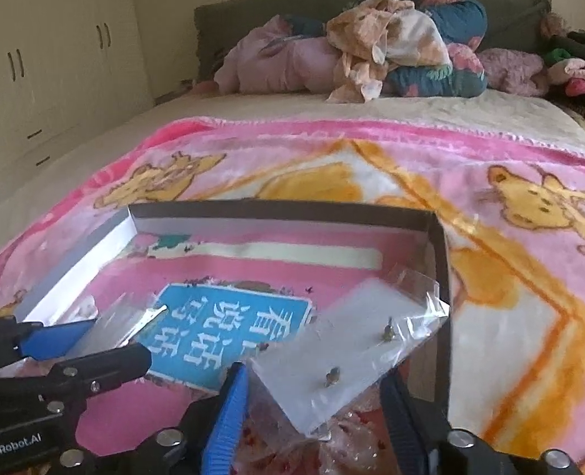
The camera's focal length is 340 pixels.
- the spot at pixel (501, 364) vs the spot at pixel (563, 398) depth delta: 3 centimeters
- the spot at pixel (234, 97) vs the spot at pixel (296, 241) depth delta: 107 centimeters
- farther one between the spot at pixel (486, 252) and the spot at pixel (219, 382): the spot at pixel (486, 252)
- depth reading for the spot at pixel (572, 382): 13 centimeters
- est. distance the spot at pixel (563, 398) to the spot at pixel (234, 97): 146 centimeters
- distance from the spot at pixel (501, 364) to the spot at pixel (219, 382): 16 centimeters
